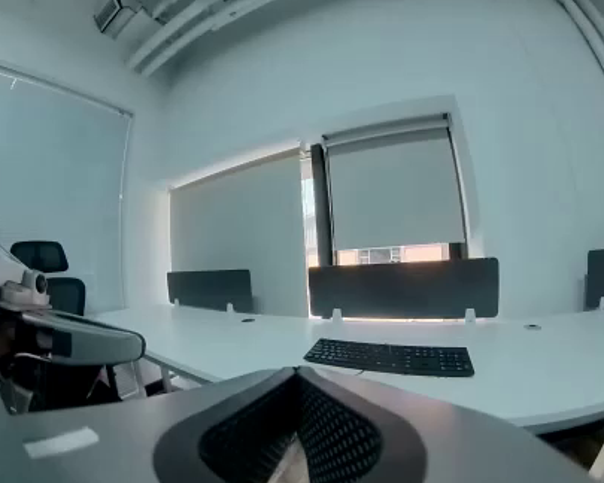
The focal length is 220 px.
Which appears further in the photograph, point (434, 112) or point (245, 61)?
point (245, 61)

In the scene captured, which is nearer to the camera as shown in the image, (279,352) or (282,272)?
(279,352)

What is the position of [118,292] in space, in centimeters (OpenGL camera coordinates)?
(-135.6, -35.8, -136.9)

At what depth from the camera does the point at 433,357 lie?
477mm

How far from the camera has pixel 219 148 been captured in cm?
139.7

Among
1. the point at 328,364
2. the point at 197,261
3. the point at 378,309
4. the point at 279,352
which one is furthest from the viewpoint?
the point at 197,261

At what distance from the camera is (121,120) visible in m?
1.436

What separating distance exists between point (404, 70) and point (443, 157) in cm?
48.2

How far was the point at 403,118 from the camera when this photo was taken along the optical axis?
1.069 meters

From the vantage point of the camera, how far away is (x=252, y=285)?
1363mm

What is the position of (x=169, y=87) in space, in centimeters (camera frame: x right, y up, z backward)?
(-128.2, 151.5, -178.8)

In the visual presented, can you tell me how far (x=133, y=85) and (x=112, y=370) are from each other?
239.8 centimetres

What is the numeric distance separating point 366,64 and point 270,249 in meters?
1.164

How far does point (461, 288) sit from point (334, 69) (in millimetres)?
1260

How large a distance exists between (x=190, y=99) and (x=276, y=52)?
2.716 ft

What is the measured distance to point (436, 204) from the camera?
1025mm

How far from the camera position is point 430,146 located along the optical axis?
3.431 feet

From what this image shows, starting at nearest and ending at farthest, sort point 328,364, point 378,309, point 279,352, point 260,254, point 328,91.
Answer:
point 328,364, point 279,352, point 378,309, point 328,91, point 260,254

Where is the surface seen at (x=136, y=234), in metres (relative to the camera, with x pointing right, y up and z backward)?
(-1.292, 0.069, -1.538)

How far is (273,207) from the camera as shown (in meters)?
1.338

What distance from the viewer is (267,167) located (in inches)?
54.17

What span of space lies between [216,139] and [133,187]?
808 mm

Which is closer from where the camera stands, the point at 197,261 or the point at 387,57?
the point at 387,57
